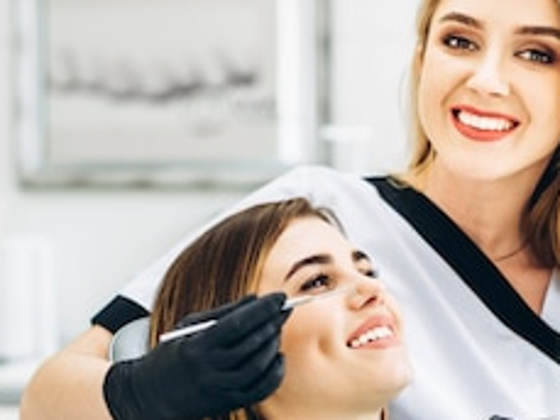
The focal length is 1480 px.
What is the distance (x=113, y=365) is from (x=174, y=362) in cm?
15

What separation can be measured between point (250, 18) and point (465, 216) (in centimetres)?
166

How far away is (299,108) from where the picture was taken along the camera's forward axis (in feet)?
10.00

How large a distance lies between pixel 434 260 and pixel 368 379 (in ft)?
0.71

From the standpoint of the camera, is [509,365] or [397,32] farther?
[397,32]

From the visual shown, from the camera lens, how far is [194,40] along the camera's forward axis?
3082 millimetres

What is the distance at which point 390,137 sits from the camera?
3017 mm

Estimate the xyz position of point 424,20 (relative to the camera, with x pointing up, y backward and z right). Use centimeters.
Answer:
(19, -148, 14)

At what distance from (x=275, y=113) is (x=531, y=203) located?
161 centimetres

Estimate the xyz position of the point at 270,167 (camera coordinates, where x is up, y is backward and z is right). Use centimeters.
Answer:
(9, -306, -2)

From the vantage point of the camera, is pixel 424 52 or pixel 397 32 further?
pixel 397 32

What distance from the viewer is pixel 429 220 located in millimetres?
1447

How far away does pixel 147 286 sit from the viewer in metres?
1.43

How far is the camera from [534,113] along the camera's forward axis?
1350mm

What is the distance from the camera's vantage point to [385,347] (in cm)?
126

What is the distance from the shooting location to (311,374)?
4.16 feet

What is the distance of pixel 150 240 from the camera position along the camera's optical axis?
313 cm

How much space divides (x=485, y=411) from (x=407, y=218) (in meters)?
0.21

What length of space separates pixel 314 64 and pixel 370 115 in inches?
6.1

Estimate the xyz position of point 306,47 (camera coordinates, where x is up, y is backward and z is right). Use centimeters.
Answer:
(33, -305, 6)

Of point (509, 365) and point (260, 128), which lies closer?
point (509, 365)
